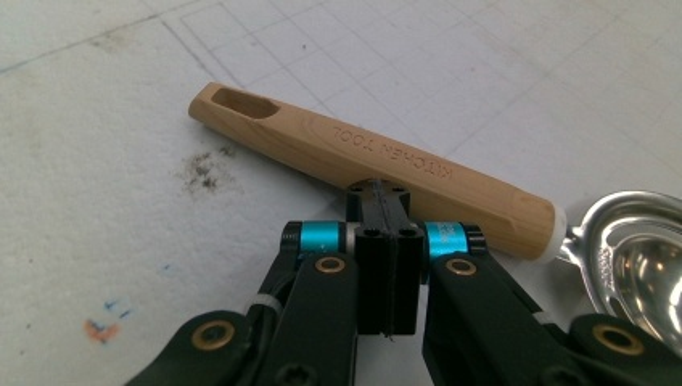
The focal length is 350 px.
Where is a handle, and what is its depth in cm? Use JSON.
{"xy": [362, 161], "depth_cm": 9.5}
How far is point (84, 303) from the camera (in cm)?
9.2
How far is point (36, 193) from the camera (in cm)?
10.4
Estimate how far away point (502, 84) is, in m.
0.16
